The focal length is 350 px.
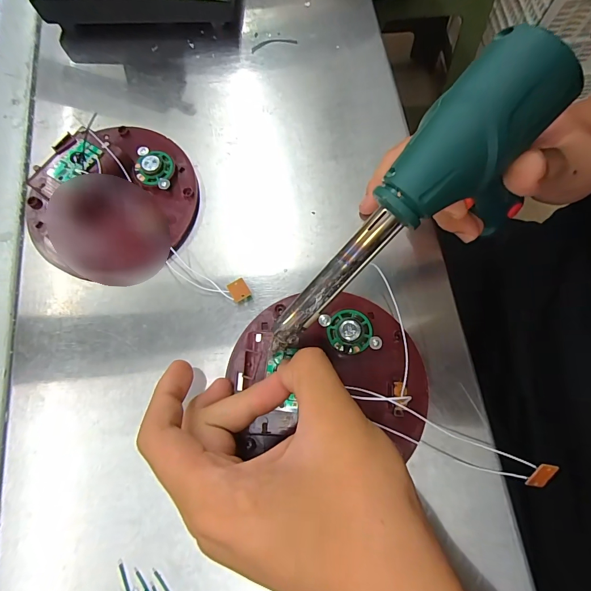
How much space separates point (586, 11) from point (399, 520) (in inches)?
42.15

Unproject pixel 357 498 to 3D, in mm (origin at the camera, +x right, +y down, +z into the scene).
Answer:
(23, 76, 131)

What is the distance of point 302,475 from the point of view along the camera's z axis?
13.8 cm

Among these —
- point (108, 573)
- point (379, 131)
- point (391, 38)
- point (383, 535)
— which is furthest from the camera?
point (391, 38)

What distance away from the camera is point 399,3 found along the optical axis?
0.731 meters

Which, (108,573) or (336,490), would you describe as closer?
(336,490)

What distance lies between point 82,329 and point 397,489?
0.706 ft

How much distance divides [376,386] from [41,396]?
0.213m

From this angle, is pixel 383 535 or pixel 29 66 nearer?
pixel 383 535

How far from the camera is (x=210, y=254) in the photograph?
0.264 meters

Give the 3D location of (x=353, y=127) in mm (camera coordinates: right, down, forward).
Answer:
(46, -132, 274)

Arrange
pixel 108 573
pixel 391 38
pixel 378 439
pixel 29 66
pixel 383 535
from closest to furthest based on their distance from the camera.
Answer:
pixel 383 535 < pixel 378 439 < pixel 108 573 < pixel 29 66 < pixel 391 38

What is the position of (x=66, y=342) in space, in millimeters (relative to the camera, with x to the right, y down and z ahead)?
(-153, 31, 233)

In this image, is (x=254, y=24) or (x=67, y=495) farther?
(x=254, y=24)

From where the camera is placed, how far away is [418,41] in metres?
1.194

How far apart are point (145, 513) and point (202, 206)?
0.204 meters

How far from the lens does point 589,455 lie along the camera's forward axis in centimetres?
23.4

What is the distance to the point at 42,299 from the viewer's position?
0.241 meters

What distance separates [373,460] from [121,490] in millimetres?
161

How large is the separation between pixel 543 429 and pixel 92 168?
0.373 meters

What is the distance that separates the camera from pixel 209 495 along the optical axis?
0.135 meters

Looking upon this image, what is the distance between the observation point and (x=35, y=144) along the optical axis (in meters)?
0.281

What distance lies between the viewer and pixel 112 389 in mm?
225
